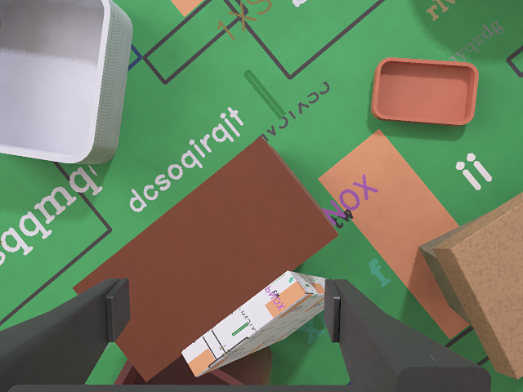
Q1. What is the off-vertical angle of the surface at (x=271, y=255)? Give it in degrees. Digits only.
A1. 90

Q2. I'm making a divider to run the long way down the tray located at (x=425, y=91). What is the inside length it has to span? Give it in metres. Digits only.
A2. 0.065

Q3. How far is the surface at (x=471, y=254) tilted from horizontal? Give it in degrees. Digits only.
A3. 20

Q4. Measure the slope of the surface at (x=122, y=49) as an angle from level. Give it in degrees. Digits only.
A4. 90

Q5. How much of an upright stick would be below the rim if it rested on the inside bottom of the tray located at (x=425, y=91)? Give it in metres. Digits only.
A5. 0.008

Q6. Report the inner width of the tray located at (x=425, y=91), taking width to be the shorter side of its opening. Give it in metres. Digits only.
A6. 0.038

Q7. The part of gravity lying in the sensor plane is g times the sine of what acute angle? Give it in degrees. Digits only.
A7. 6

